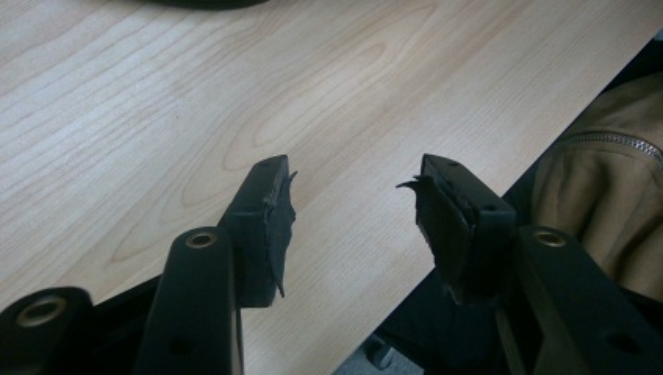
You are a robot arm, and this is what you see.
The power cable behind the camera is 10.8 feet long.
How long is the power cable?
The power cable is 10.8 feet long.
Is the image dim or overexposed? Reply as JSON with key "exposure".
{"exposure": "dim"}
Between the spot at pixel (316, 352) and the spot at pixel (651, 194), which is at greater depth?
the spot at pixel (651, 194)
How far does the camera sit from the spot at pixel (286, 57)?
20 cm
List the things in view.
In view are a pale wood-grain tabletop, two black gripper jaws, tan fabric with a zipper, and part of a dark curved object.
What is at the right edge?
It is a piece of tan-brown fabric with a metal zipper.
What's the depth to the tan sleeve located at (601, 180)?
25 cm
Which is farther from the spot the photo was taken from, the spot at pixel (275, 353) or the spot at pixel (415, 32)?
the spot at pixel (415, 32)
